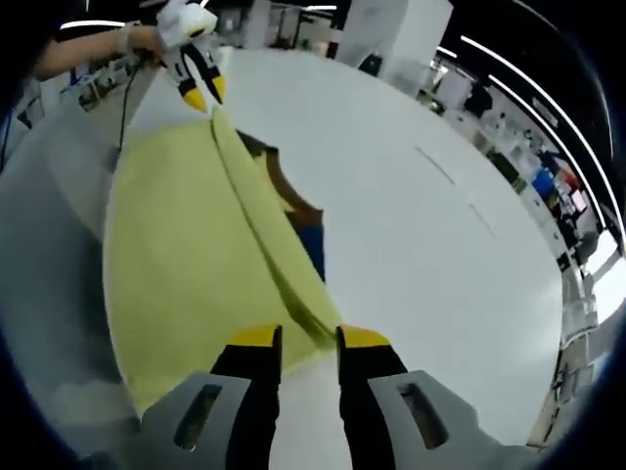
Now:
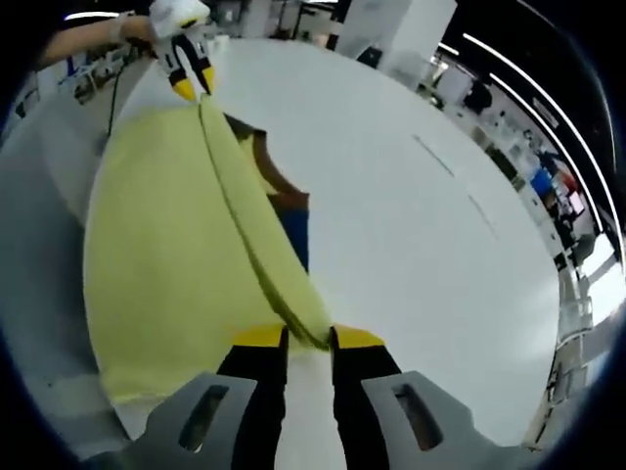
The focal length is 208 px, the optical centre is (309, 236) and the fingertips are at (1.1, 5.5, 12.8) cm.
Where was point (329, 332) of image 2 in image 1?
[336, 332]
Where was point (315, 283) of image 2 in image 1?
[331, 292]
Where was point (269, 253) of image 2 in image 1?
[287, 264]
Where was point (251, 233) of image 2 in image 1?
[269, 244]
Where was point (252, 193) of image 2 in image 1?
[268, 207]
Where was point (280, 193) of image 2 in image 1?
[296, 210]
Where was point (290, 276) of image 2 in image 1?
[309, 285]
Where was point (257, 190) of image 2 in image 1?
[273, 205]
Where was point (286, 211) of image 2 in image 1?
[302, 227]
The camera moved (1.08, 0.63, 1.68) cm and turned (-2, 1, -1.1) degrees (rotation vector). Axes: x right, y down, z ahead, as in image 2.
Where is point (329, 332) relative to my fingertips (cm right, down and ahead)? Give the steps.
Same point in image 1: (336, 332)
Lens distortion: too large to triangulate
Depth ≈ 12.2 cm
Right of the camera ≈ 1.3 cm
Down from the camera ≈ 6.1 cm
Offset = (right, down, depth) − fingertips = (1.3, 6.1, 12.2) − (1.1, 5.5, 12.8) = (0.2, 0.6, -0.6) cm
Is that point where the fingertips would close? yes
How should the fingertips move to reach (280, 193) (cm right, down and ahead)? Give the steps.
Same point in image 1: (296, 210)
Lens distortion: small
With the camera's turn undone = (296, 210) rotated by (2, -1, 1.1) degrees = (293, 202)
Disparity in x = 293 − 280 = 13 px
Pixels from centre = 293 − 309 = -16 px
Depth = (focal length × move right − pixels from centre × move ahead) ÷ disparity = (208 × 1.08 − (-16) × 1.68) ÷ 13 = (224.64 − (-26.88)) ÷ 13 = 251.52 ÷ 13 = 19.3 cm
Right of the camera = (x − centre x) × depth ÷ focal length = (280 − 309) × 19.3 ÷ 208 = -2.7 cm
Down from the camera = (y − centre y) × depth ÷ focal length = (193 − 236) × 19.3 ÷ 208 = -4.0 cm
Offset = (right, down, depth) − fingertips = (-2.7, -4.0, 19.3) − (1.1, 5.5, 12.8) = (-3.8, -9.5, 6.5) cm
Is that point where the fingertips would close? no
